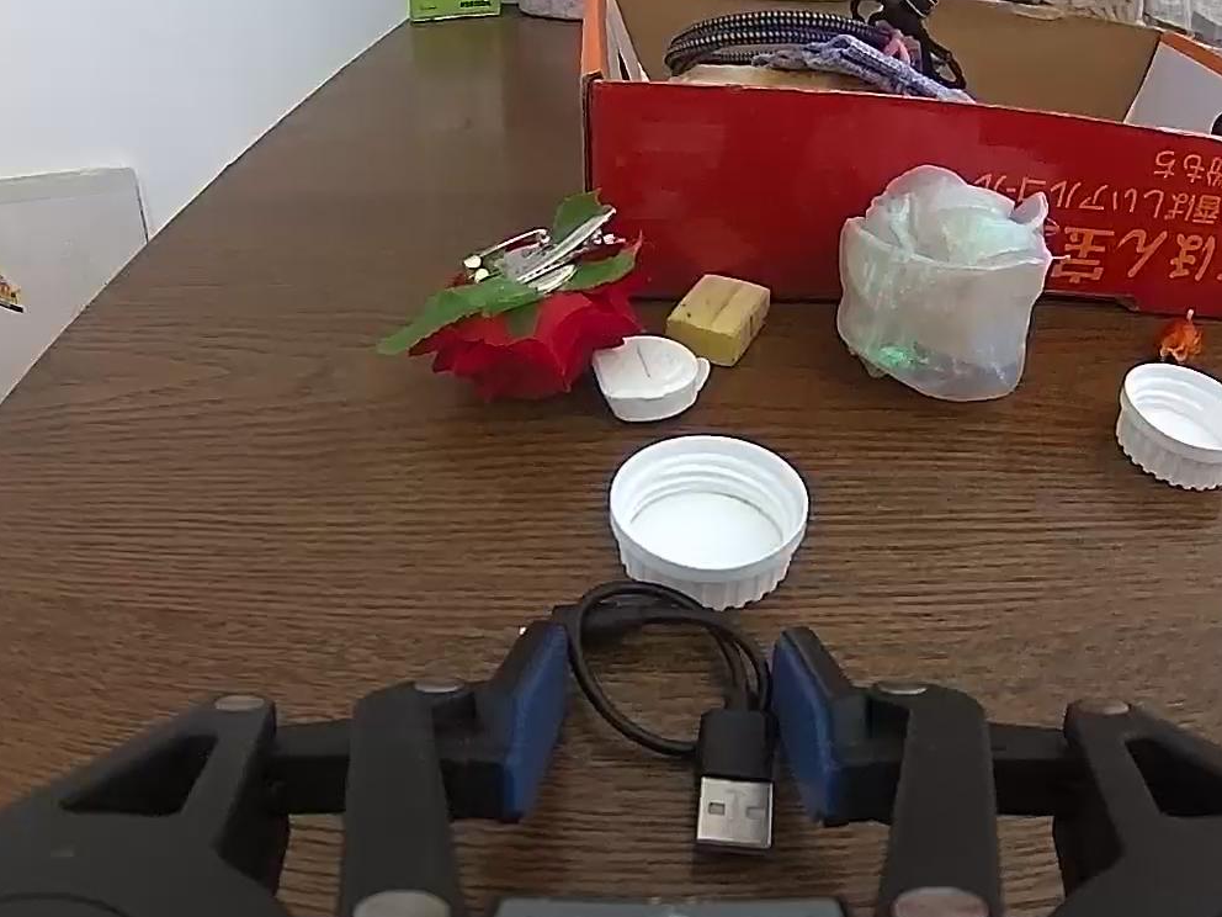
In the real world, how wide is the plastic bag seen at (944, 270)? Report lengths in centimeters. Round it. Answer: About 5 centimeters.
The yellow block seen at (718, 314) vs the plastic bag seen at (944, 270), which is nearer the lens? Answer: The plastic bag.
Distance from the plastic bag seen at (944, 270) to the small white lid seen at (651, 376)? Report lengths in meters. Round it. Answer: About 0.08 meters.
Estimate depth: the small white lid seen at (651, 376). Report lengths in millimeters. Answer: About 235 millimeters.
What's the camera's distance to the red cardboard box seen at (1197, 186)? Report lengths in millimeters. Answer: About 269 millimeters.
